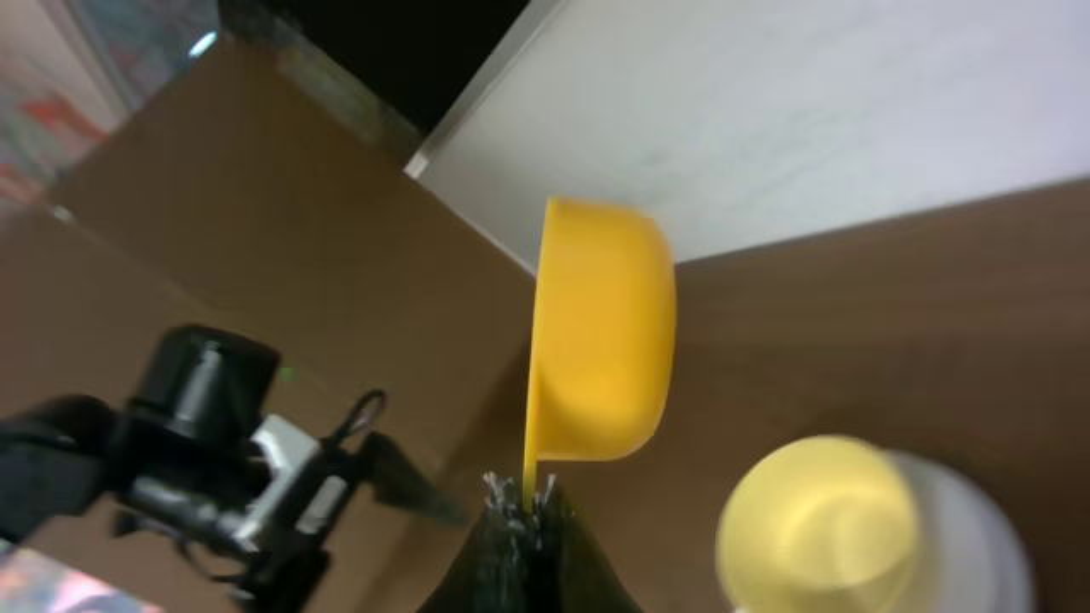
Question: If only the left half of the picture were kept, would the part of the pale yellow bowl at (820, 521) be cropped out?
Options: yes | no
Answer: yes

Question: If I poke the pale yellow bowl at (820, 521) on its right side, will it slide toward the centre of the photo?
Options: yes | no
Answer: yes

